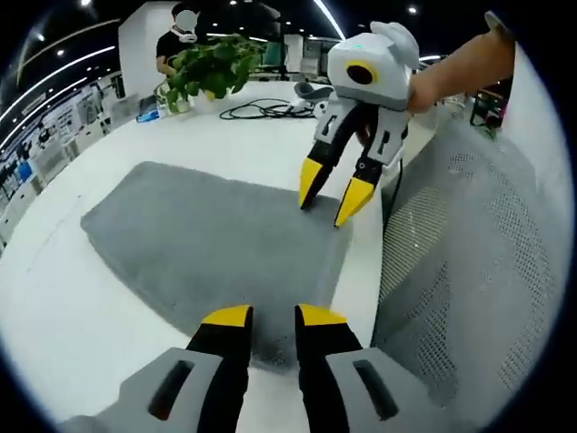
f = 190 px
Which is at a greater distance from the camera, the surface at (x=237, y=105) or the grey towel at pixel (x=206, y=238)?
surface at (x=237, y=105)

Depth to the surface at (x=332, y=138), please. I need it in inches. Digits only.
7.3

What's the camera's distance to the surface at (x=208, y=180) in inches? Digits only.
10.8

Could you check if the surface at (x=155, y=256) is closer to the camera than 4 inches? (yes/no)
No

What is the distance between the camera and the surface at (x=222, y=226) in inches? Digits only.
8.3

